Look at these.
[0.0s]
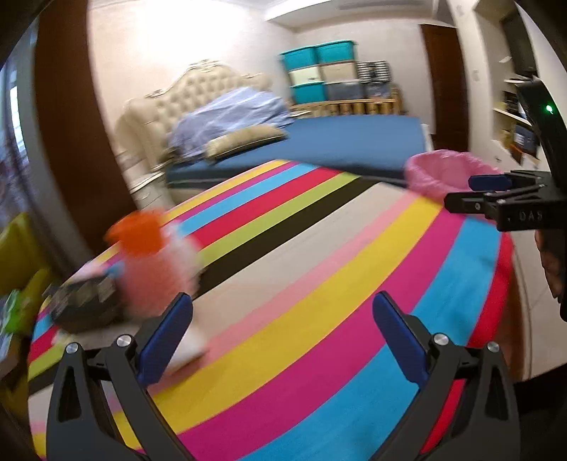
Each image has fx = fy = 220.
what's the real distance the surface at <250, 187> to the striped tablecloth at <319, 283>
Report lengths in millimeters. 299 mm.
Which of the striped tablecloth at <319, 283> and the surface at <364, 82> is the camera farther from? The surface at <364, 82>.
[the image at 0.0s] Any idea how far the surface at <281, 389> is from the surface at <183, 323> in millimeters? 93 mm.
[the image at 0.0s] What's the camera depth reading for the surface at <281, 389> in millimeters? 132 mm.
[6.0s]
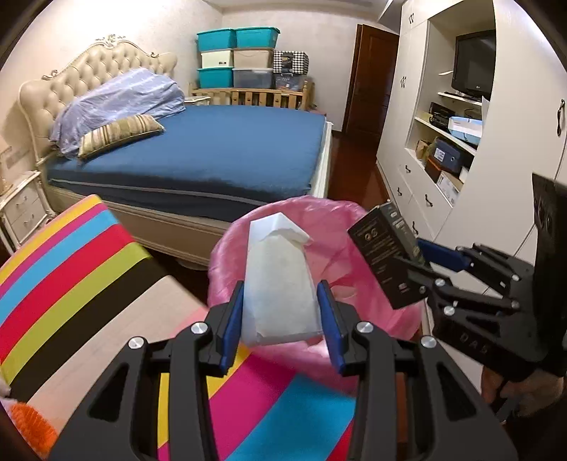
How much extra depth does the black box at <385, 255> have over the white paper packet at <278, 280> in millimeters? 50 mm.
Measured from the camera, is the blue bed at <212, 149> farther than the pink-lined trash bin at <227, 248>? Yes.
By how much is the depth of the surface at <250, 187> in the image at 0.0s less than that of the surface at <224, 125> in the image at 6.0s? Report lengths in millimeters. 748 mm.
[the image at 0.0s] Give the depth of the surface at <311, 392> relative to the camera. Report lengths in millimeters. 125 mm.
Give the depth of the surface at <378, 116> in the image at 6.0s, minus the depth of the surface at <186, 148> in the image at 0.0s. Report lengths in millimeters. 1432 mm.
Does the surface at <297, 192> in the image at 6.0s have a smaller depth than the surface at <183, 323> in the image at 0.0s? No.
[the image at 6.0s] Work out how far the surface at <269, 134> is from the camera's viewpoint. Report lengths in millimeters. 1069 mm.
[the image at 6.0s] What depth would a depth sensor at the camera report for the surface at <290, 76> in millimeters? 2359 mm.
